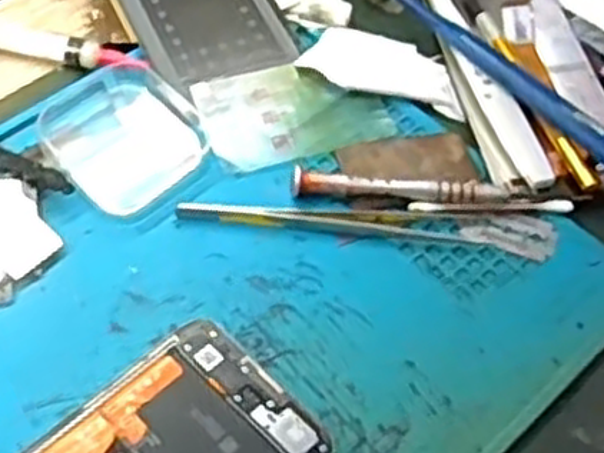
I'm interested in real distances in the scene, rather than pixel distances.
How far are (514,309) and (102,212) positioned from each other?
17.6cm

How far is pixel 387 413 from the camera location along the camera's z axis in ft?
1.223

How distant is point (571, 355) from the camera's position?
1.292 ft

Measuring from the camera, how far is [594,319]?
0.406 m

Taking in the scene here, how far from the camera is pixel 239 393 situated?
0.361 metres

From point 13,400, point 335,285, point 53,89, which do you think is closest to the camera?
point 13,400

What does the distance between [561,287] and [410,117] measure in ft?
0.346

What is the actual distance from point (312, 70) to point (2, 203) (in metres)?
0.161

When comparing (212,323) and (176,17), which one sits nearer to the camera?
(212,323)

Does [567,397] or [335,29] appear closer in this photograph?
[567,397]

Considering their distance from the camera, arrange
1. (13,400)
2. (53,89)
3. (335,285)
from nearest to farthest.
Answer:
(13,400), (335,285), (53,89)

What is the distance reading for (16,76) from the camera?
0.453 m

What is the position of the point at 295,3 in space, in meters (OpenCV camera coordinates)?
(-0.003, -0.113, 0.490)

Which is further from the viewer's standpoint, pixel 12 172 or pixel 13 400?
pixel 12 172

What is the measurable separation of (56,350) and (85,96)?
0.130m

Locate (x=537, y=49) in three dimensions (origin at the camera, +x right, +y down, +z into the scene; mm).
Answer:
(117, -89, 495)

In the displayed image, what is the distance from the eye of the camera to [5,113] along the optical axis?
438mm

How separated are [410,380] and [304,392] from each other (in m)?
0.042

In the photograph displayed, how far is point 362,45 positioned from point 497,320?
0.160m

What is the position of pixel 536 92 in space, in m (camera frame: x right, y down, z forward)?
(0.107, -0.062, 0.456)

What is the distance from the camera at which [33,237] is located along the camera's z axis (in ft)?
1.293

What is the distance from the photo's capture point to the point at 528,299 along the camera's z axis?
411 mm

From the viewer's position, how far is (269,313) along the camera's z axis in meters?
0.393
